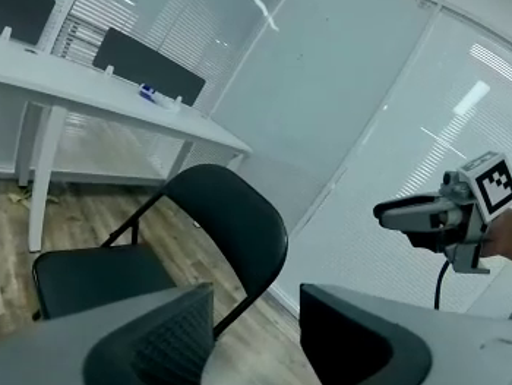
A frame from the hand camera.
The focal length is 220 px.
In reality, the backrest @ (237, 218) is 6.9 in wide.
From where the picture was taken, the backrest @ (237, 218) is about 23.2 in away.
